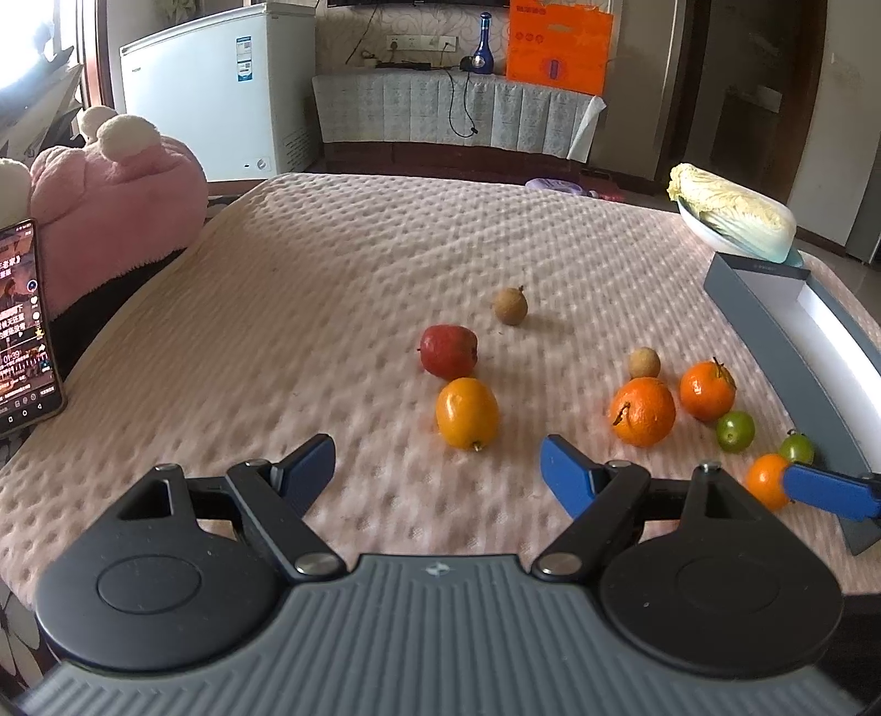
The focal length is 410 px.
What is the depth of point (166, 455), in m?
0.189
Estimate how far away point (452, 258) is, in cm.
35.8
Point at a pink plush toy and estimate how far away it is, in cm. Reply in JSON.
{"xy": [114, 205], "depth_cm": 25.0}
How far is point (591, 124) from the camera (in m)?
1.442
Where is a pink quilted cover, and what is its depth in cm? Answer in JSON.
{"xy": [282, 329], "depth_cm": 27.5}
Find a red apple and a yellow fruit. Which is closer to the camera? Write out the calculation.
Red apple: pixel (447, 349), depth ≈ 23.5 cm
Yellow fruit: pixel (466, 411), depth ≈ 20.1 cm
Comparison: 20.1 < 23.5
Closer to the camera: yellow fruit
